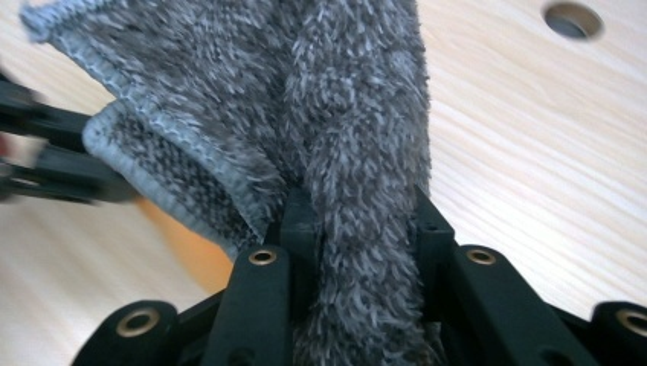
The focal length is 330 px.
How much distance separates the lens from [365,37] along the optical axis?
91 millimetres

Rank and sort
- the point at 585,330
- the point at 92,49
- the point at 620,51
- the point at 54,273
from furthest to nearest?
the point at 620,51
the point at 54,273
the point at 92,49
the point at 585,330

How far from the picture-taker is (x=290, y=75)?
95 millimetres

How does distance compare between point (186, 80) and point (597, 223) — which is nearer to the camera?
point (186, 80)

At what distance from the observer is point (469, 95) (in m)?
0.249

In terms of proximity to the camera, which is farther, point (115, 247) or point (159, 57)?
point (115, 247)

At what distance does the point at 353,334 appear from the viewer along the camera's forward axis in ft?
0.229

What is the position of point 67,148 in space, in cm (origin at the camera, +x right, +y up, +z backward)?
(-11.7, 1.6, -15.1)

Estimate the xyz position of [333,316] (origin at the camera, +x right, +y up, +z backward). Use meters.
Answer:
(0.002, -0.029, -0.072)

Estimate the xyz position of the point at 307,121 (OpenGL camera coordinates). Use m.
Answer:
(-0.004, 0.017, -0.092)

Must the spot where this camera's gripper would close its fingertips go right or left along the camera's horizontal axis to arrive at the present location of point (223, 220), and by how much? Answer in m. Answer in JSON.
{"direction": "left", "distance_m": 0.041}

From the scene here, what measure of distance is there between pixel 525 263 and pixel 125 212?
0.248m

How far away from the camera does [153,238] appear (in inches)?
7.90

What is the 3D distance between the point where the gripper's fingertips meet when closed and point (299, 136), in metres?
0.032

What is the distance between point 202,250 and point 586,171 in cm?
25.9

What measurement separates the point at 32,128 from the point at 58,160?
16 mm

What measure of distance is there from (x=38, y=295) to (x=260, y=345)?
0.677 feet

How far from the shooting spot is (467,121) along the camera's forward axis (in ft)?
0.787

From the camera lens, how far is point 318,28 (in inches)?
3.65

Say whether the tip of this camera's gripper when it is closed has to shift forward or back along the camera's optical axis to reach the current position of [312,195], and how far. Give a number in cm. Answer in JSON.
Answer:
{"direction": "back", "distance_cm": 2.6}

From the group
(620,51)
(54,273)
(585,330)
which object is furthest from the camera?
(620,51)

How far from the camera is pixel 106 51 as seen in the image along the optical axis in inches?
3.47

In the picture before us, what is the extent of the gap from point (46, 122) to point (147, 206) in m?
0.079

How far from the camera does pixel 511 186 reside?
0.720ft

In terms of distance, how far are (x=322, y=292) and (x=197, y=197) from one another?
0.051m

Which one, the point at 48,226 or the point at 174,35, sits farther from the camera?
the point at 48,226

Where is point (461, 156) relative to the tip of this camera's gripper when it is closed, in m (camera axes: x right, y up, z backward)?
(0.087, 0.027, -0.116)
